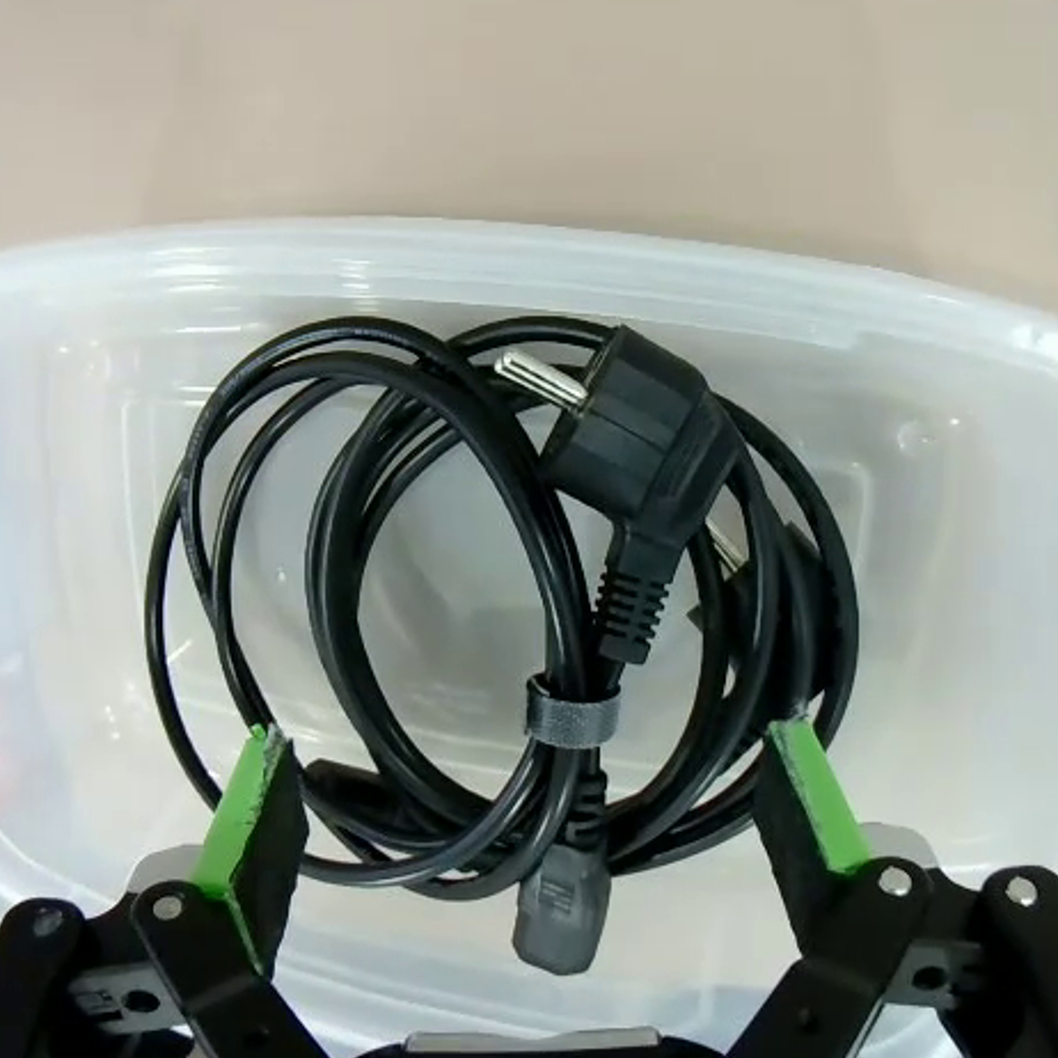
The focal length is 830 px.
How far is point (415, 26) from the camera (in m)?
0.21
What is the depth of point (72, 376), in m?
0.26
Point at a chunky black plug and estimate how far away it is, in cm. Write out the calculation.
Location: (642, 447)
Opposite edges: (585, 503), (738, 448)
Size in pixels = √((738 − 585)² + (503 − 448)²) = 163 px
Real size ≈ 3.4 cm
Depth = focal length × real size / size in pixels = 830 × 3.4 / 163 = 17.3 cm
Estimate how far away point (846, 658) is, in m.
0.19
